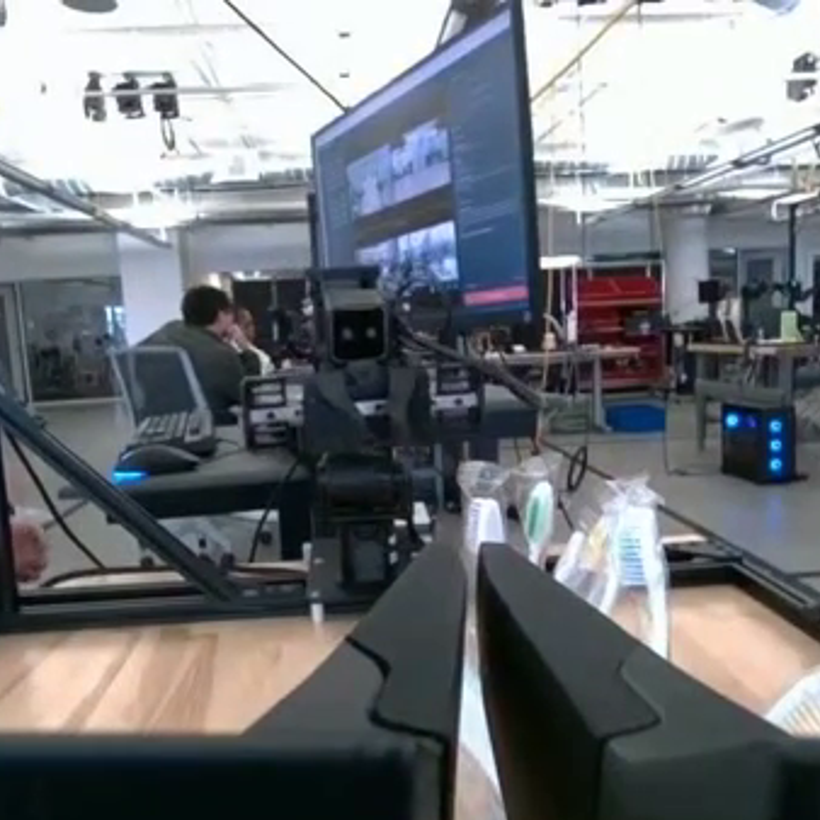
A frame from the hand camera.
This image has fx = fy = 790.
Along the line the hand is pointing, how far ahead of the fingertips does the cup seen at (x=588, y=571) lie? 25.1 cm
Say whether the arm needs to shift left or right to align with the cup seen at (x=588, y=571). Right
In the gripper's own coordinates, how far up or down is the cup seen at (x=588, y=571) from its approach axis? Down: 14.5 cm
